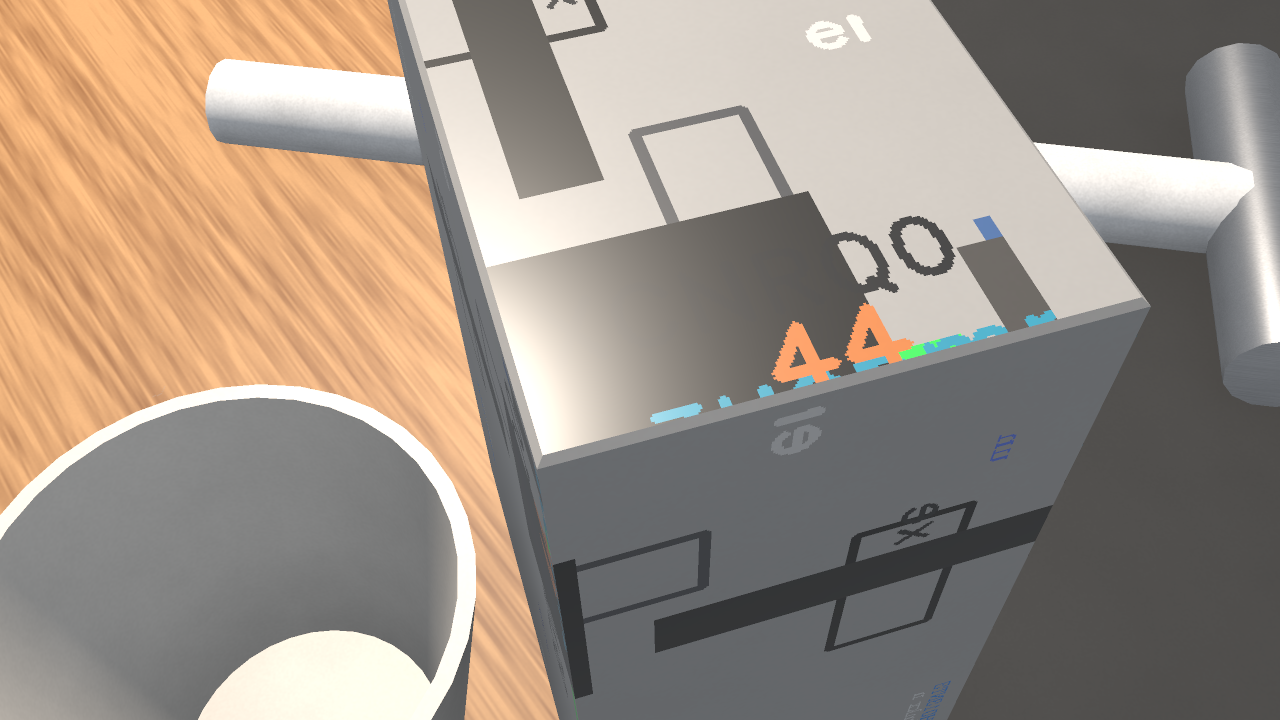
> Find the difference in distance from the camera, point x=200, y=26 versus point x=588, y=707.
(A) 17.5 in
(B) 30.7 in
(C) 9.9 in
C
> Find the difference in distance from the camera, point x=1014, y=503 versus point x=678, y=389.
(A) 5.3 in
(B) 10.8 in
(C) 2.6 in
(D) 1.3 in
D
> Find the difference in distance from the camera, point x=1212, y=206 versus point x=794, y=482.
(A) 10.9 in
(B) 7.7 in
B
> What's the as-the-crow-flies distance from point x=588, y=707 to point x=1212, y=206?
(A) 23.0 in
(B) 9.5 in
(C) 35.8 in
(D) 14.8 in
B
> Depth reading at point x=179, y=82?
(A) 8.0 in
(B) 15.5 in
B
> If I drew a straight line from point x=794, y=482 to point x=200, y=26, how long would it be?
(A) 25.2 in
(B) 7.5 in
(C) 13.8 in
C
